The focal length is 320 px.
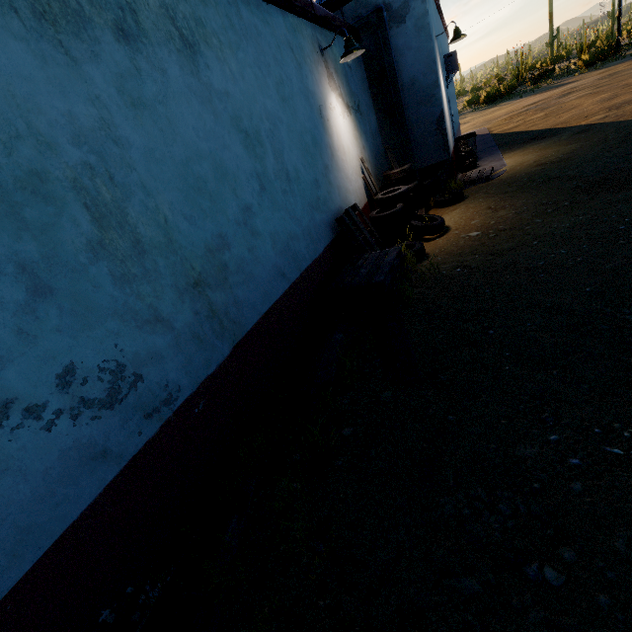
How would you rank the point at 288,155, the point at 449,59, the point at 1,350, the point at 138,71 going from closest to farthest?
the point at 1,350 → the point at 138,71 → the point at 288,155 → the point at 449,59

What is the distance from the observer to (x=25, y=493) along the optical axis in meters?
1.61

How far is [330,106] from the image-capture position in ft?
18.8

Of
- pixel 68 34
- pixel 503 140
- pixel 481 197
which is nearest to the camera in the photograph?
pixel 68 34

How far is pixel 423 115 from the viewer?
806 cm

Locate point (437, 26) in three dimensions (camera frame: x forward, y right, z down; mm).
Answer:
(10055, 3880, -9222)

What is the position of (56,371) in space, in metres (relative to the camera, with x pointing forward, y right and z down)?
(1.78, -1.46, 0.31)

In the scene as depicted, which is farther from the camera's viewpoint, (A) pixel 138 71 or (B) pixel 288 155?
(B) pixel 288 155

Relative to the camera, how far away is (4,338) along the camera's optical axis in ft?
5.26

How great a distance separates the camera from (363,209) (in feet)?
22.0

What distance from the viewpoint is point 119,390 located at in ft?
6.75

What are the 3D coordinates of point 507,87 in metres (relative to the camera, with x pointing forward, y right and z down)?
(33.09, 20.01, -23.94)

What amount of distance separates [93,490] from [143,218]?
5.93 ft

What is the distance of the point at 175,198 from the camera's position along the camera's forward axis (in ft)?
8.51

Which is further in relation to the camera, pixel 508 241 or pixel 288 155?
pixel 508 241

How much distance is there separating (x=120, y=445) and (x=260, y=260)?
7.03ft

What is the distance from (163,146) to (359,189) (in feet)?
15.7

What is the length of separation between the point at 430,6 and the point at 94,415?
1118 cm

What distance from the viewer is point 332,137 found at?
5637 mm

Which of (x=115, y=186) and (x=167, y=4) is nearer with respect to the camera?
(x=115, y=186)

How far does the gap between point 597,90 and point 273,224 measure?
20.7 meters

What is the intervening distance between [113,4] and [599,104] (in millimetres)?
16222

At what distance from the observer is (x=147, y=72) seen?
2.50 meters
